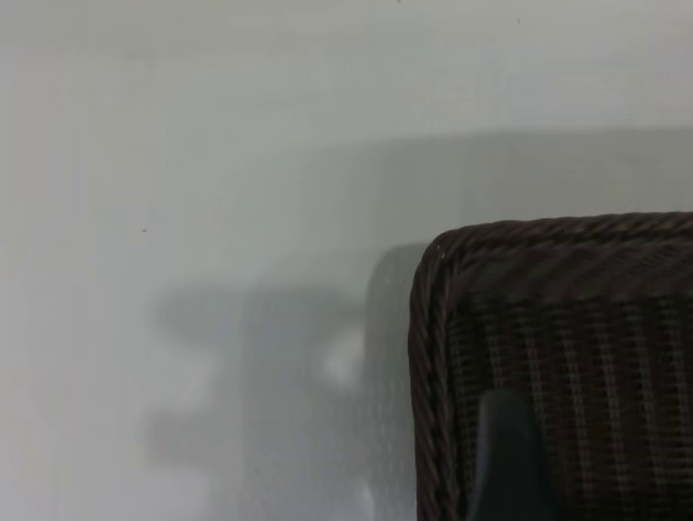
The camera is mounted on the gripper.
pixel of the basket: <588, 233>
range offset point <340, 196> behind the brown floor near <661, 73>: not visible
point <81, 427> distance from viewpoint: 40.1 cm
